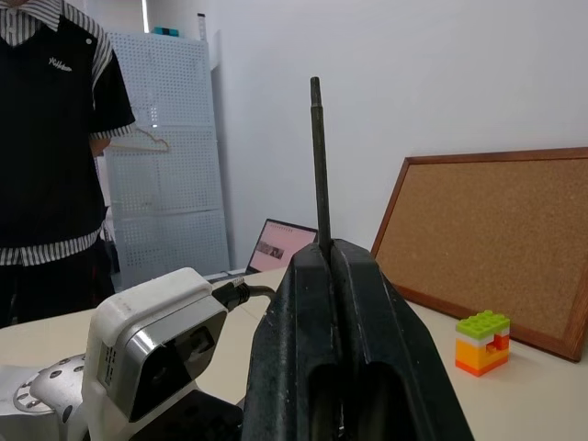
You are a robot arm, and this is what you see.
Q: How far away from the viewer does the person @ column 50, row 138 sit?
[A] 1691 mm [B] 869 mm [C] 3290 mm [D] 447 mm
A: B
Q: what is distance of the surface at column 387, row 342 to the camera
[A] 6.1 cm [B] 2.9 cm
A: A
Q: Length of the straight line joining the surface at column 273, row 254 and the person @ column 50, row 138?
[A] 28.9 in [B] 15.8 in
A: A
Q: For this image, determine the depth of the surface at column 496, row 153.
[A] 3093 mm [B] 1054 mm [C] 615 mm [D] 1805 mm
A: C
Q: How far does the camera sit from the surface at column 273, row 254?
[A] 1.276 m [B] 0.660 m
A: A
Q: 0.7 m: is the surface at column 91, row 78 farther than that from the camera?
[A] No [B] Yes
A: B
